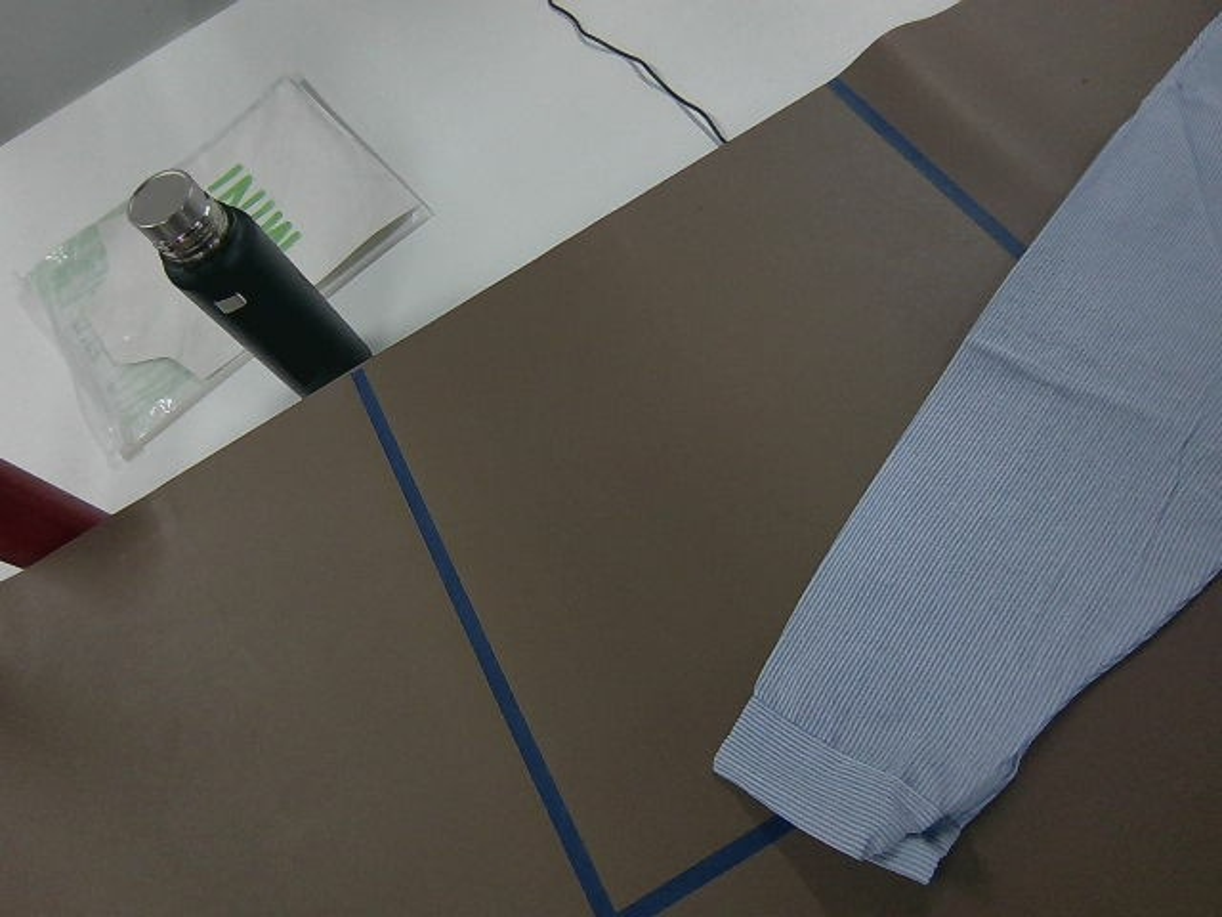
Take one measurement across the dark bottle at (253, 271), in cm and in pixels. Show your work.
Real size ≈ 6.8 cm
Edge pixels: (211, 314), (277, 248)
Apparent size = √((277 − 211)² + (314 − 248)²) = 93 px
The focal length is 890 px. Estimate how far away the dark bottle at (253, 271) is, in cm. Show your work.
Depth = focal length × real size ÷ apparent size = 890 × 6.8 ÷ 93 = 65.1 cm
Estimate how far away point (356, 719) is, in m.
0.520
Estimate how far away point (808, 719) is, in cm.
45.6
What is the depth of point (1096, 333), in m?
0.509
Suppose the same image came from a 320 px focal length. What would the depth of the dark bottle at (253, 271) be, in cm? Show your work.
Depth = focal length × real size ÷ apparent size = 320 × 6.8 ÷ 93 = 23.4 cm
